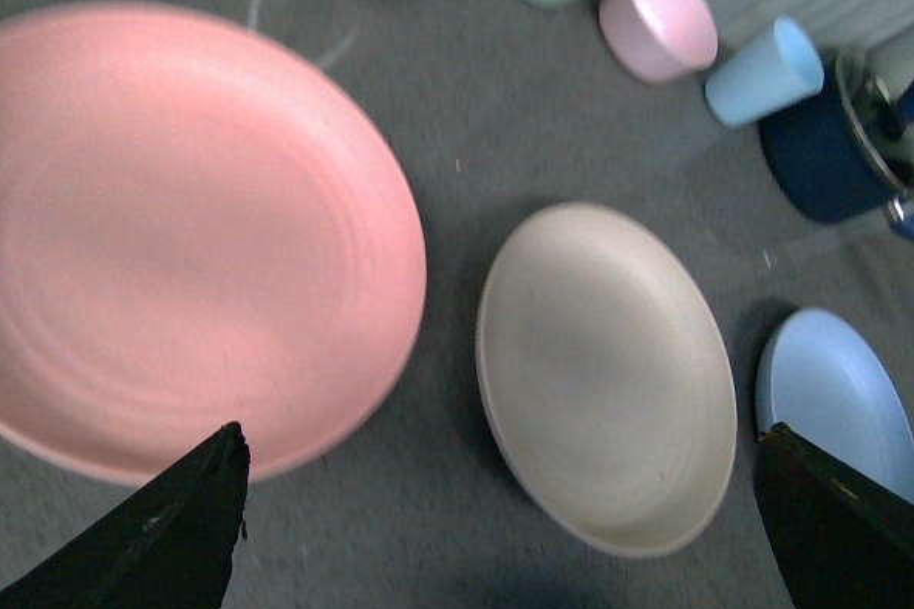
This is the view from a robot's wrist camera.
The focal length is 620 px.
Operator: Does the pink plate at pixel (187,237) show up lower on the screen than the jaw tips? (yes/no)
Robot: No.
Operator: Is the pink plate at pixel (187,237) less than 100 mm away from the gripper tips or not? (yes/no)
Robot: No.
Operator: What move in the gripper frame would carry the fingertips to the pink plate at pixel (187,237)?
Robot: 130 mm left, 44 mm down, 194 mm forward.
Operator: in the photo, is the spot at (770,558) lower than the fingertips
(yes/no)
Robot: Yes.
